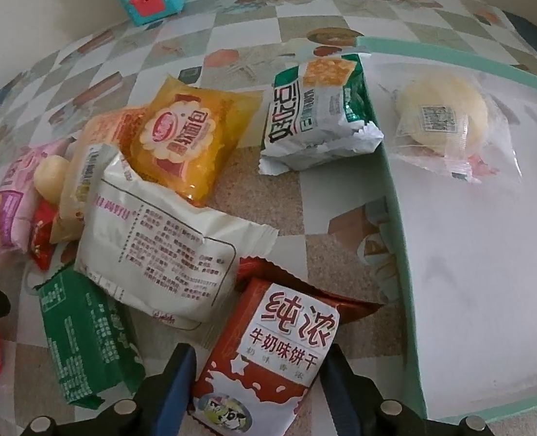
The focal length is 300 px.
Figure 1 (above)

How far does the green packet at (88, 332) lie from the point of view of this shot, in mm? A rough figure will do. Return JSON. {"estimate_mm": 114}
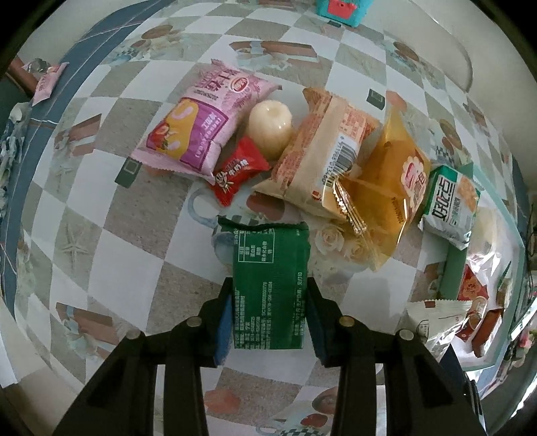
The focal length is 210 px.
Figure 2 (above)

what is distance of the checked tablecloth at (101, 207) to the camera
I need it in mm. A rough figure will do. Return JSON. {"estimate_mm": 132}
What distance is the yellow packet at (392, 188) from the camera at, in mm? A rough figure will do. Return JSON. {"estimate_mm": 105}
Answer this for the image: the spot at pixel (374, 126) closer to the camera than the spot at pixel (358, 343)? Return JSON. {"estimate": false}
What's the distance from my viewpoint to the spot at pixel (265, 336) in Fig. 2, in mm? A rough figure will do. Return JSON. {"estimate_mm": 102}
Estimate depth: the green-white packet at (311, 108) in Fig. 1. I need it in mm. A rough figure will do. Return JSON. {"estimate_mm": 141}
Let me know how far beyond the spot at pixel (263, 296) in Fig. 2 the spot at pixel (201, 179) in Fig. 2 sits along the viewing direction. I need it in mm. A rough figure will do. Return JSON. {"estimate_mm": 36}
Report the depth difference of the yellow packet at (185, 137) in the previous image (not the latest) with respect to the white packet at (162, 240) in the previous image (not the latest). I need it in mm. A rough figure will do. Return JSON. {"estimate_mm": 27}
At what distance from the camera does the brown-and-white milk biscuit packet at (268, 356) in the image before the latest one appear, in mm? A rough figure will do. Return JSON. {"estimate_mm": 97}
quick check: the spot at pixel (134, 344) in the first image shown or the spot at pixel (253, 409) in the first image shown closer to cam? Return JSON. {"estimate": "spot at pixel (253, 409) in the first image shown"}
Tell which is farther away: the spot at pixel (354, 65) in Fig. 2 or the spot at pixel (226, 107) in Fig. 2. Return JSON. {"estimate": "spot at pixel (354, 65) in Fig. 2"}
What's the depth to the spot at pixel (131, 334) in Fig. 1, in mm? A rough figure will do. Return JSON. {"estimate_mm": 133}
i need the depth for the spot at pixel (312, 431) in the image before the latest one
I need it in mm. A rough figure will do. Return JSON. {"estimate_mm": 106}
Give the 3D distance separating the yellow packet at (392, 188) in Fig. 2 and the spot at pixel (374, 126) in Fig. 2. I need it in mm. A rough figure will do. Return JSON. {"estimate_mm": 56}
